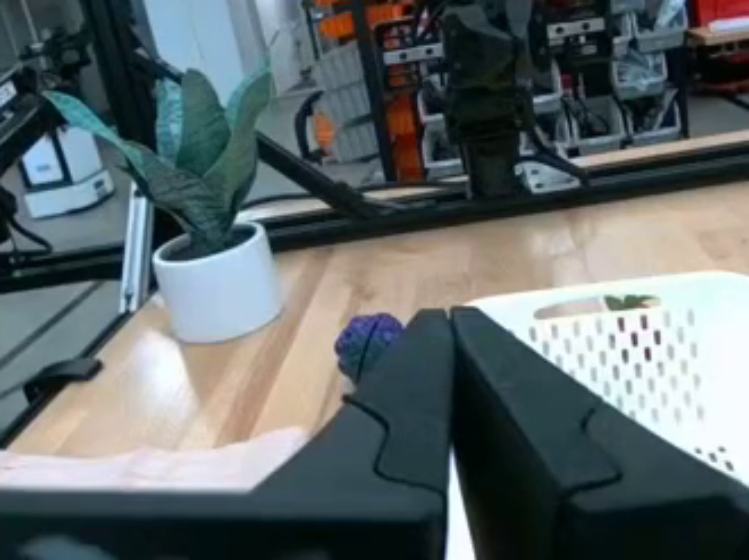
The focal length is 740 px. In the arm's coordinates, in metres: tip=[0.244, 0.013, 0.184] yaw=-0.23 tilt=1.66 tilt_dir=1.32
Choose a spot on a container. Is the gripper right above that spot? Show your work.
Container: at (704, 363)
Spot straight below the gripper: below the picture
Gap right in the picture ≈ 0.126 m
Gap up in the picture ≈ 0.232 m
Picture right, in the arm's axes = (cos(yaw), sin(yaw)) = (cos(-0.23), sin(-0.23)) = (0.974, -0.228)
Picture up, in the arm's axes = (-sin(yaw), cos(yaw)) = (0.228, 0.974)
Move = gap right × picture right + gap up × picture up = 0.126 × (0.974, -0.228) + 0.232 × (0.228, 0.974) = (0.176, 0.197) m
Goal = tip + move = (0.244, 0.013) + (0.176, 0.197) = (0.420, 0.210) m
Length of the move = √(0.176² + 0.197²) = 0.264 m
Lined up (within 0.02 m)? 0.264 ≥ 0.02, so no
